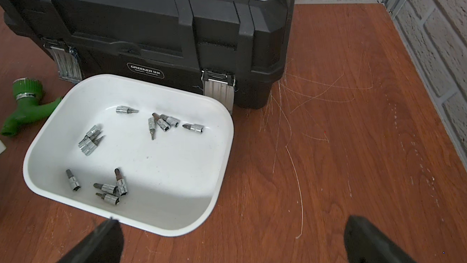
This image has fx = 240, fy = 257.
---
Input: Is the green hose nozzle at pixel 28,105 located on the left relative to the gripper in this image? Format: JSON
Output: {"answer": true}
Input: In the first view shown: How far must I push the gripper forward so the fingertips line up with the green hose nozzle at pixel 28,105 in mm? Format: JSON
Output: {"answer_mm": 263}
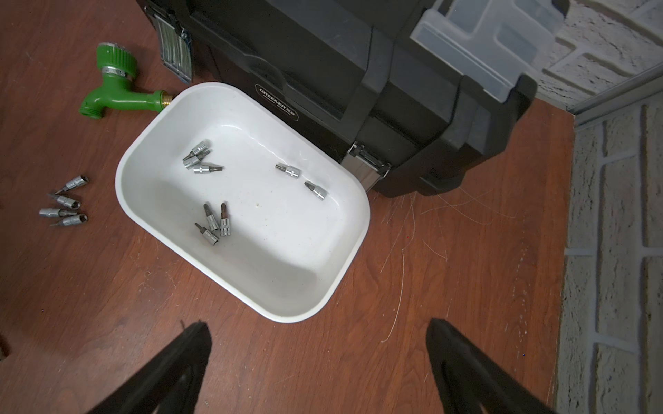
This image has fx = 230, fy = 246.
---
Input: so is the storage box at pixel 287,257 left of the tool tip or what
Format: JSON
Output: {"answer": true}
